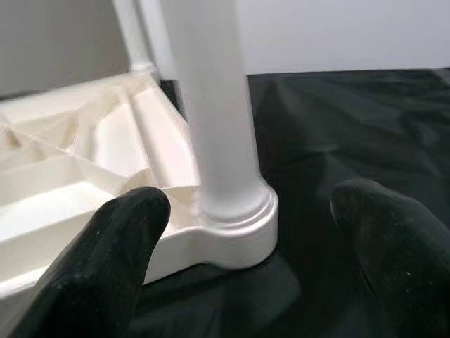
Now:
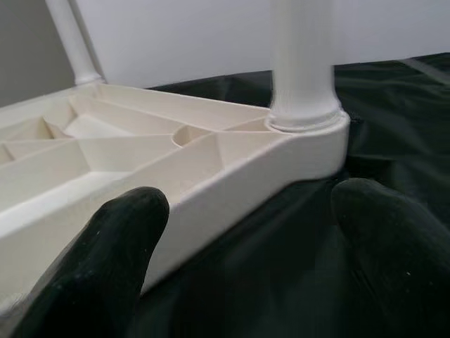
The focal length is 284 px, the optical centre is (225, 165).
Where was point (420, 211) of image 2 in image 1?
on the gripper
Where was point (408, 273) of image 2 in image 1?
on the gripper
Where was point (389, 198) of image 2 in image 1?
on the gripper
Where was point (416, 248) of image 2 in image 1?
on the gripper
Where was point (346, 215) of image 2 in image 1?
on the gripper
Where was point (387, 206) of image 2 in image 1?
on the gripper
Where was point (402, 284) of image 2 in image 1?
on the gripper
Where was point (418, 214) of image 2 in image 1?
on the gripper
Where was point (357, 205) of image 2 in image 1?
on the gripper
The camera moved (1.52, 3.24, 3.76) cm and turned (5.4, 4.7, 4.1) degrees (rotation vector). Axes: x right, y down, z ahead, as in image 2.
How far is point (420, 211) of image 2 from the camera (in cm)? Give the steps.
Match in image 1: it moves with the camera, so can't triangulate
Estimated depth ≈ 6.8 cm
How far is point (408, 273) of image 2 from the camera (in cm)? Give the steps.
Match in image 1: it moves with the camera, so can't triangulate
Estimated depth ≈ 6.3 cm
